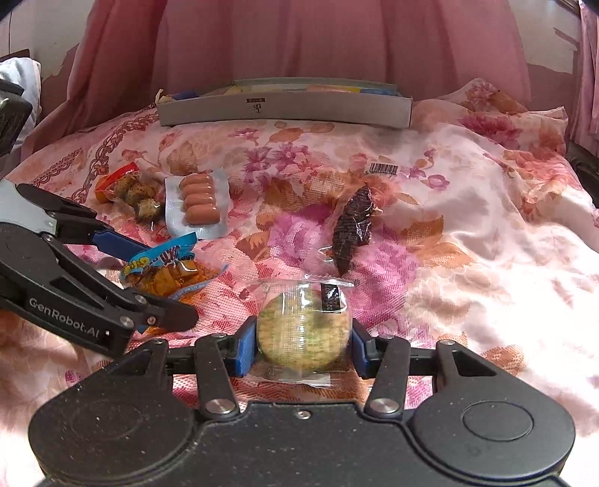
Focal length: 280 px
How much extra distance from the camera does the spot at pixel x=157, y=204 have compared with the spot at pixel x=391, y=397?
18.8 centimeters
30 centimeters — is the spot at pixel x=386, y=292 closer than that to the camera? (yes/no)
Yes
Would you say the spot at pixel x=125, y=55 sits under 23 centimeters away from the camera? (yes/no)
No
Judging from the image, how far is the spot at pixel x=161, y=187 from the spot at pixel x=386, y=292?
25.6 centimeters
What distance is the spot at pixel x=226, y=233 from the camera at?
23.6 centimeters
